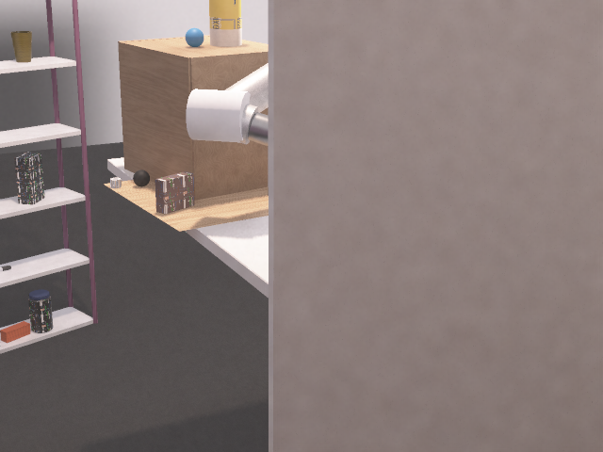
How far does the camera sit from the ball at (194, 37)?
2.13 metres
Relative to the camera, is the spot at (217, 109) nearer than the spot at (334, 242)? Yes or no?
no
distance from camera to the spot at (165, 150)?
2.14 metres
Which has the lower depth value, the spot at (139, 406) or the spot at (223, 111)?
the spot at (223, 111)
